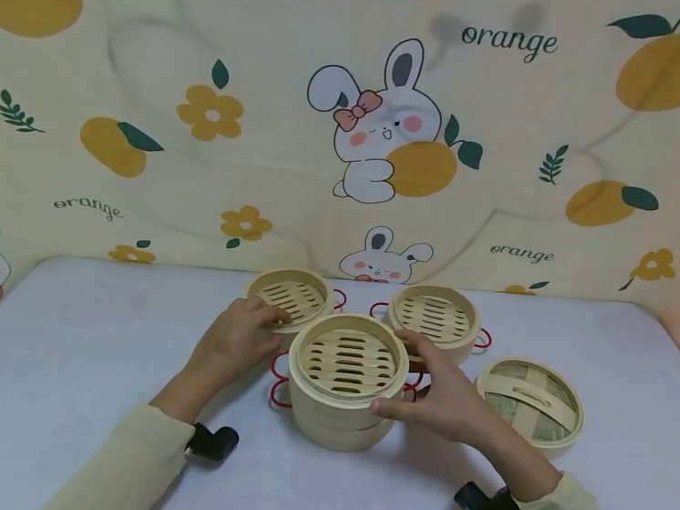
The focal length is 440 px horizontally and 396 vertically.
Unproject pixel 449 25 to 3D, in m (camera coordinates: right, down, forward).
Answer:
(0.104, -0.241, 0.394)

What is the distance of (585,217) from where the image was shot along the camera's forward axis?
1.872ft

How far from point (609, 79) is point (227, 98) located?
15.80 inches

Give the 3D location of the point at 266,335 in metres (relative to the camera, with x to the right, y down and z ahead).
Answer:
(-0.090, 0.110, 0.556)

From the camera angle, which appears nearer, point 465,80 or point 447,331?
point 465,80

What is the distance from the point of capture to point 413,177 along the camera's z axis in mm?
541

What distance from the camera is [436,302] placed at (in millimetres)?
654

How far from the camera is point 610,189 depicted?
1.753 feet

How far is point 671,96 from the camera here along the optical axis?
43.1 centimetres

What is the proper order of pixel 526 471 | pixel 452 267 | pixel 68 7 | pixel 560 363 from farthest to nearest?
pixel 452 267, pixel 560 363, pixel 68 7, pixel 526 471

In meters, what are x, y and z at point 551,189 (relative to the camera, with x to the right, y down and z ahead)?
(0.272, -0.093, 0.542)

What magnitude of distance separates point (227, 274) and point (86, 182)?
9.66 inches

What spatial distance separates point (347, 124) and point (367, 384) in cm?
31.4

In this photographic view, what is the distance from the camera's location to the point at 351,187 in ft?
1.822

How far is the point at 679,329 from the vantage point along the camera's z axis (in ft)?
2.133

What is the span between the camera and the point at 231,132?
49.7 centimetres

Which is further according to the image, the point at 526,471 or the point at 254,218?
the point at 254,218

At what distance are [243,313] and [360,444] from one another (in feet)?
0.686

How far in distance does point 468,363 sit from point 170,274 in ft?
1.563

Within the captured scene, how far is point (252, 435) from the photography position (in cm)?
51.5

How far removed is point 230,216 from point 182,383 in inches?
9.91

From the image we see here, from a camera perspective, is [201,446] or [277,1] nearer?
[277,1]

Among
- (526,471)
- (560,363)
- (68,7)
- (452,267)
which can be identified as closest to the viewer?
(526,471)
